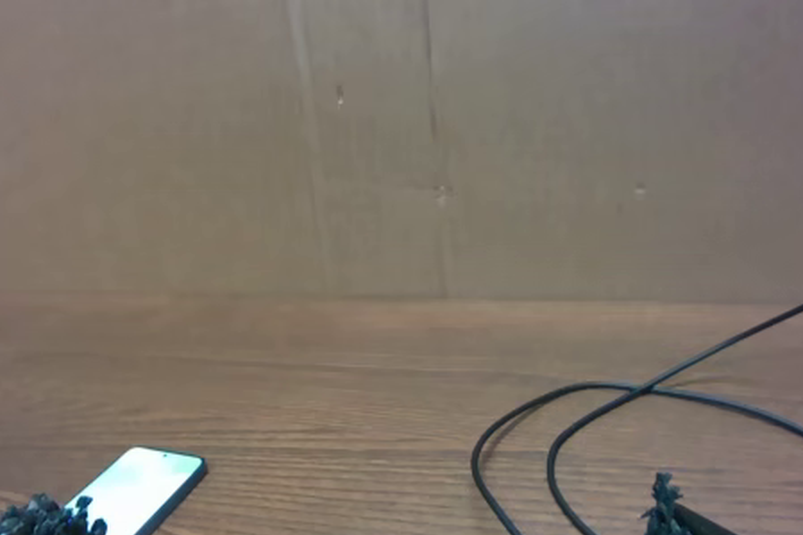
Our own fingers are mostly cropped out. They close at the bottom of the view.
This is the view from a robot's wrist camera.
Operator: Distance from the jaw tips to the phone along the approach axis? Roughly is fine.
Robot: Roughly 244 mm.
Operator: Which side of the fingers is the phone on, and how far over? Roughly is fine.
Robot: Looks like 159 mm left.
